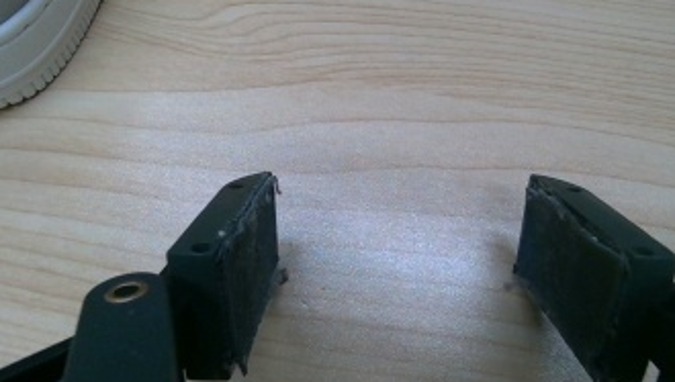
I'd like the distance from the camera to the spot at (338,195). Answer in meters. 0.117 m
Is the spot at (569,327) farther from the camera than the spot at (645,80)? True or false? false
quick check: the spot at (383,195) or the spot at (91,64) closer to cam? the spot at (383,195)
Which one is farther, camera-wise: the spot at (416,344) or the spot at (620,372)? the spot at (416,344)
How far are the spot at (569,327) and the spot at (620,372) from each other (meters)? 0.010 m
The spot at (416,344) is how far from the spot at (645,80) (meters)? 0.110 m
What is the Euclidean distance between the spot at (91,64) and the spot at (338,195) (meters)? 0.091 m
